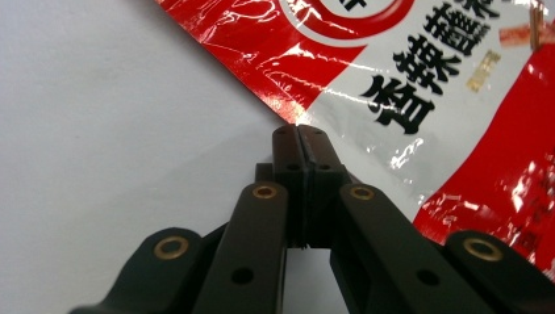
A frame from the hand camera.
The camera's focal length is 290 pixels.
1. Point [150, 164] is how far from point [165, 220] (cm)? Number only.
2.3
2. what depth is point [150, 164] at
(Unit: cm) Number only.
11.5
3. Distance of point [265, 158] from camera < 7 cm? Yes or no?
no
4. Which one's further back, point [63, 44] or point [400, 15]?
point [400, 15]
